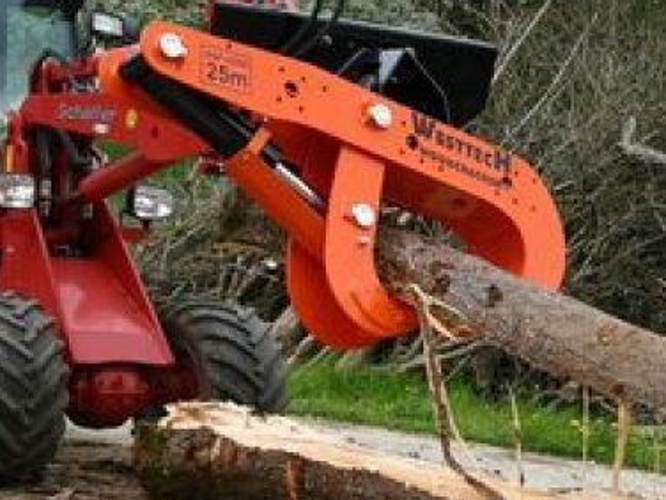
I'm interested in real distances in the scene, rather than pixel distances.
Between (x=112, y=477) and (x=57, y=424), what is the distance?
114 cm

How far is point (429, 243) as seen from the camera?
7.14 m

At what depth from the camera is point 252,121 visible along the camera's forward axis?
290 inches

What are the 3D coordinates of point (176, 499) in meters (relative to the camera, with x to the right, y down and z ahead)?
(-0.74, 1.18, 8.33)

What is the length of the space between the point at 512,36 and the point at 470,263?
10.8 metres

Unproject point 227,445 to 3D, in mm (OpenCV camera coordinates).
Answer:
(-478, 888, 7959)

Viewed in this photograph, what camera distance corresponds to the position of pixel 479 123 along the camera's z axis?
1633cm

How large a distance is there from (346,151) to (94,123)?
1950 millimetres

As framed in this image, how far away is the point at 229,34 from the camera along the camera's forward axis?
297 inches

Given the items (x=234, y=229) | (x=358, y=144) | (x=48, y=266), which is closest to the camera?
(x=358, y=144)

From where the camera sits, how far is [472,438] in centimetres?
1261

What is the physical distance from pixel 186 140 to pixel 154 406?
171 centimetres

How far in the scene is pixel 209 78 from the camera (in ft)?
23.6

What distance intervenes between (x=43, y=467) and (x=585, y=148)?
8.13 m

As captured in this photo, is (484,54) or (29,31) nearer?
(484,54)

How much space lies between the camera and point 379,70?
7.56 meters

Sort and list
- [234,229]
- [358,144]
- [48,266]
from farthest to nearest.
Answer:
[234,229] → [48,266] → [358,144]

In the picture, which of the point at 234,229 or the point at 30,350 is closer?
the point at 30,350

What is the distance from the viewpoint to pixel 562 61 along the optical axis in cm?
1689

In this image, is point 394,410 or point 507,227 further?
point 394,410

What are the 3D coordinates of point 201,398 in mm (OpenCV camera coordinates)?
(-670, 751, 8908)

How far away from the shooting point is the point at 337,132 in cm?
713

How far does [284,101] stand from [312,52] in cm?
52
